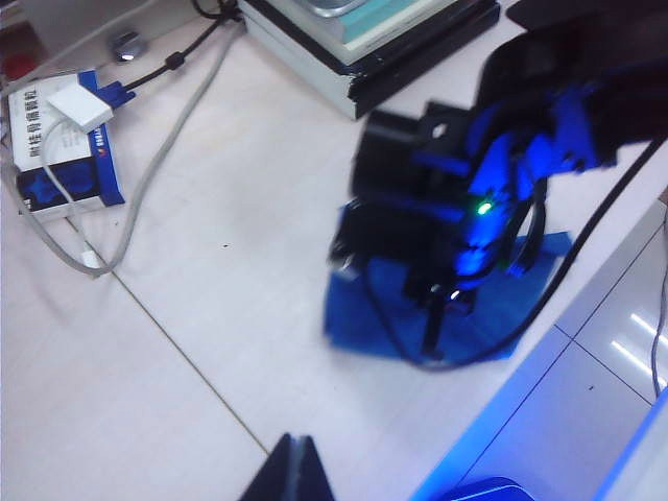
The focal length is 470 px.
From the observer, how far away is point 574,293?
0.492 m

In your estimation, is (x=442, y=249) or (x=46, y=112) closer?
(x=442, y=249)

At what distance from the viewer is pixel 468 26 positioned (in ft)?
2.094

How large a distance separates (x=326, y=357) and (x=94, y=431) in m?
0.206

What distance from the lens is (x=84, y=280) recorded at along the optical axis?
1.533ft

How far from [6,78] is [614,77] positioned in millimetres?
639

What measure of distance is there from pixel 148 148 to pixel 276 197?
0.161 metres

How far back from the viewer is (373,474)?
401 millimetres

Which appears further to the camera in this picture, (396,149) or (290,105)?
(290,105)

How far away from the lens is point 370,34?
1.818ft

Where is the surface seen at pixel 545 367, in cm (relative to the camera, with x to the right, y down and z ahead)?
(52.8, 30.3, 124.3)

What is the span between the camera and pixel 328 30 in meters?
0.543

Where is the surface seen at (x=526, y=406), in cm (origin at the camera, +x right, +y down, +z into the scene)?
(46.0, 38.7, 119.4)

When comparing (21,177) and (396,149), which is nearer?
(396,149)

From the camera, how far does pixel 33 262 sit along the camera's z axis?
18.59 inches

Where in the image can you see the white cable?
(157, 168)

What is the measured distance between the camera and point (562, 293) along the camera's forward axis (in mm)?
491

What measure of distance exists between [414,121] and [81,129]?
1.324 feet
